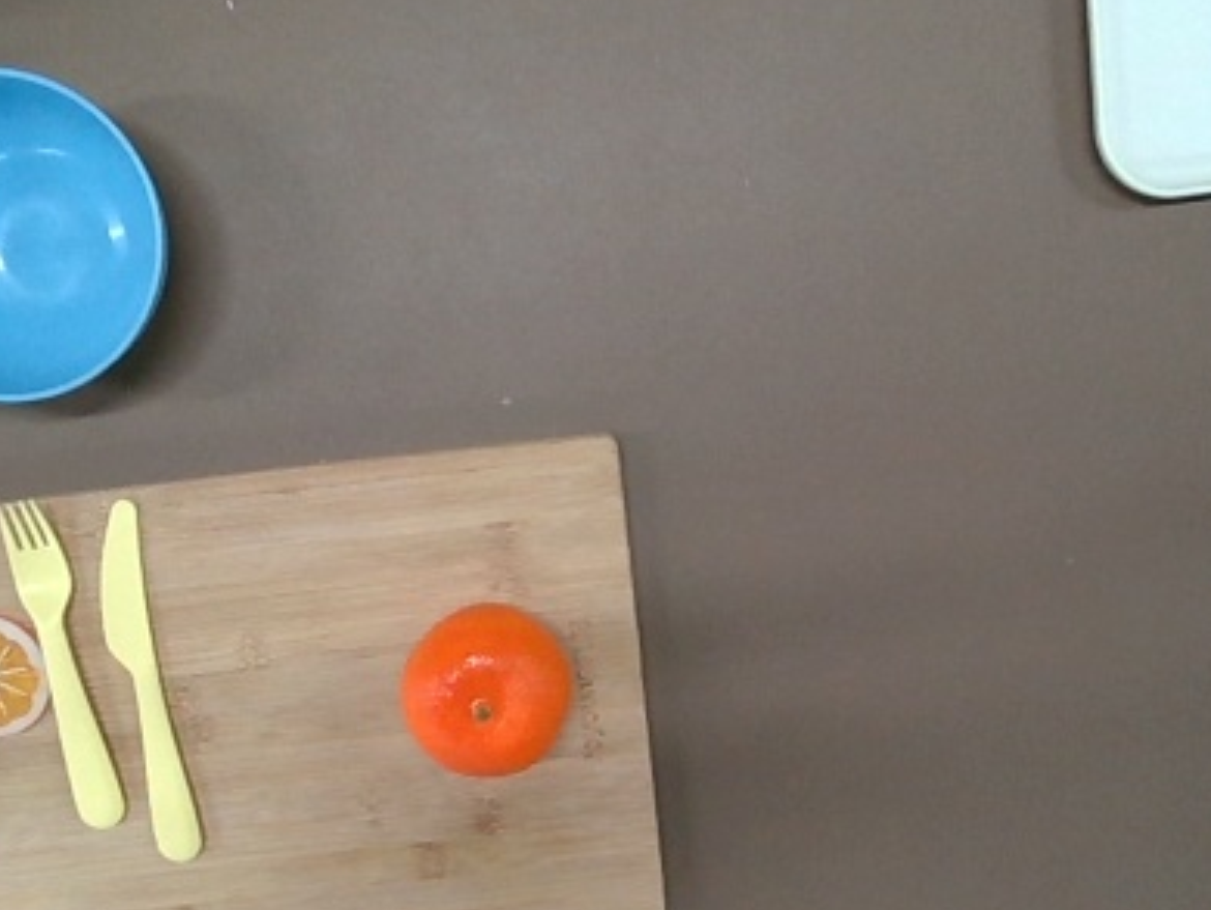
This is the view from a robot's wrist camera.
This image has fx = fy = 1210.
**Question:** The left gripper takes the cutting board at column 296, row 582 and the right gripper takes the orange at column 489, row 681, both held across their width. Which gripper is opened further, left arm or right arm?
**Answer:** Left arm

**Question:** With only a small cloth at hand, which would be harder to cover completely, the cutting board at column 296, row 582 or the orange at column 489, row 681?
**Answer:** The cutting board

